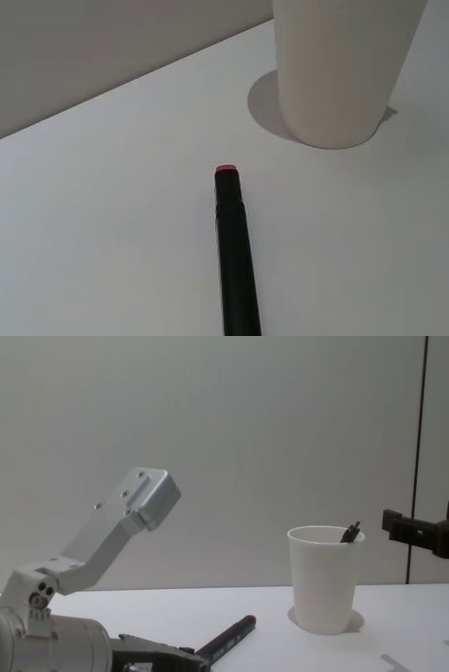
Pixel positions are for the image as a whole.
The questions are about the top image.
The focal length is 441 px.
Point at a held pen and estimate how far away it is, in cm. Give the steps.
Location: (236, 271)
Opposite edges: (222, 309), (258, 306)
Apparent size = √((258 − 222)² + (309 − 306)²) = 36 px
Actual size ≈ 1.4 cm
Depth = focal length × actual size / apparent size = 441 × 1.4 / 36 = 17.1 cm
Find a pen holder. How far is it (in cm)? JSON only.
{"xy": [351, 42], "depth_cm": 20.5}
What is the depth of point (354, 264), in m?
0.215
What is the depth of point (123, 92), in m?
0.317
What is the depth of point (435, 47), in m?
0.343
